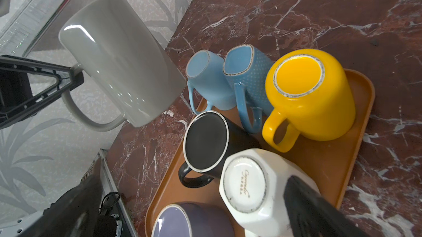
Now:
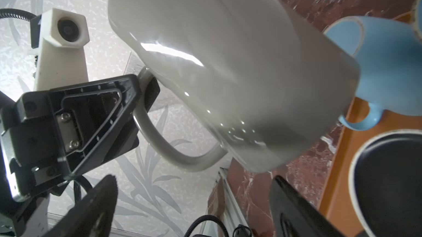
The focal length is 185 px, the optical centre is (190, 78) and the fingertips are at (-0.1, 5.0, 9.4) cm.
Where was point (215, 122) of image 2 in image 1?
[116, 94]
